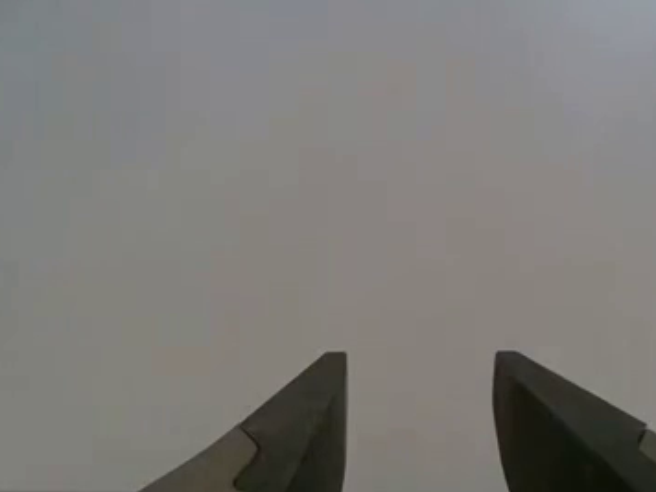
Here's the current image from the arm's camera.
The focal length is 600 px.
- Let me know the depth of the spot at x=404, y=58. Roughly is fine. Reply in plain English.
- From the viewpoint of this photo, the spot at x=404, y=58 is 10 inches away.
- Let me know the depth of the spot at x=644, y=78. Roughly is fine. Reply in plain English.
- From the viewpoint of this photo, the spot at x=644, y=78 is 9 inches away.
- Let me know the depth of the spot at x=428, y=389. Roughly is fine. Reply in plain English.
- From the viewpoint of this photo, the spot at x=428, y=389 is 6 inches away.
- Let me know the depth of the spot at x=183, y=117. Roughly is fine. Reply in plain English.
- From the viewpoint of this photo, the spot at x=183, y=117 is 9 inches away.
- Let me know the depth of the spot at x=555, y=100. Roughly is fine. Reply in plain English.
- From the viewpoint of this photo, the spot at x=555, y=100 is 9 inches away.
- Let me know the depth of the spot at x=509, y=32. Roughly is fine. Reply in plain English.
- From the viewpoint of this photo, the spot at x=509, y=32 is 10 inches away.
